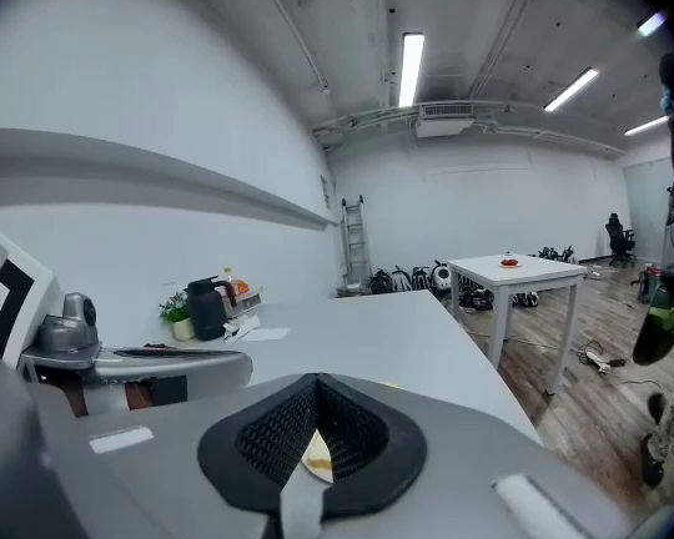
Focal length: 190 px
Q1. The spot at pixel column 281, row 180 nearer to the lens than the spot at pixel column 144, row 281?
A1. No.

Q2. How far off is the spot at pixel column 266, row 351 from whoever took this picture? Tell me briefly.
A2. Estimated at 44.9 centimeters.

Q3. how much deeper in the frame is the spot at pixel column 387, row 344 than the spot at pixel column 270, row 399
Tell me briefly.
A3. 34.1 centimeters farther.

